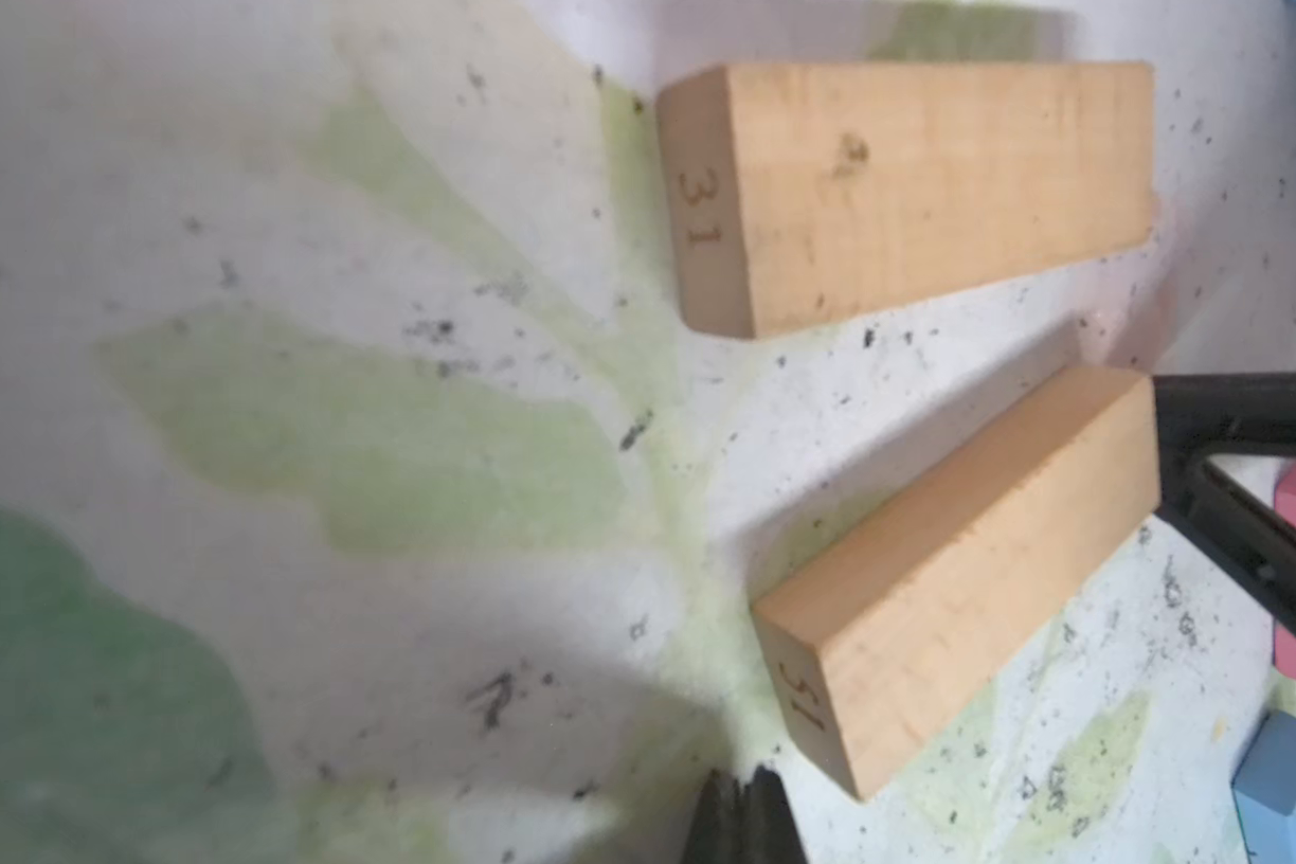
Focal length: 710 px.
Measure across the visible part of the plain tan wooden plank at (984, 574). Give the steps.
Physical size ~ 2.8 cm
Edge pixels: (905, 490), (1035, 628)
Apparent size = sqrt((1035 - 905)**2 + (628 - 490)**2) = 190 px
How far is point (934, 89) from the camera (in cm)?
7.9
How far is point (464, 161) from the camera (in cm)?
6.7
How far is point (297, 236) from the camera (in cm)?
6.1
